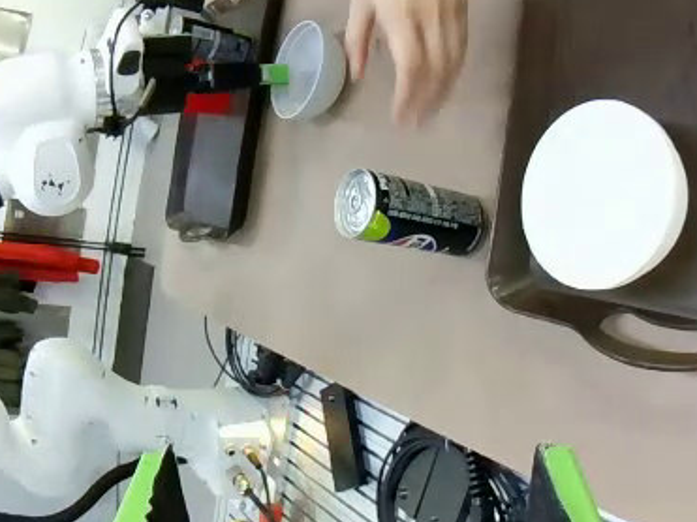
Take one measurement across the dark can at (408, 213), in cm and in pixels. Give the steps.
Actual size ≈ 4.6 cm
Endpoints: (403, 244), (415, 183)
Size in pixels = √((415 - 403)² + (244 - 183)²) = 62 px
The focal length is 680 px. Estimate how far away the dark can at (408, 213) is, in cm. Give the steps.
Depth = focal length · actual size / size in pixels = 680 · 4.6 / 62 = 50.5 cm
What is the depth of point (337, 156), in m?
0.736
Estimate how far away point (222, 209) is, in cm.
98.8
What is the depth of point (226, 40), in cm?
90.9
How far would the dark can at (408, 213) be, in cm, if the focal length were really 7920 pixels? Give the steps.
Depth = focal length · actual size / size in pixels = 7920 · 4.6 / 62 = 587.6 cm
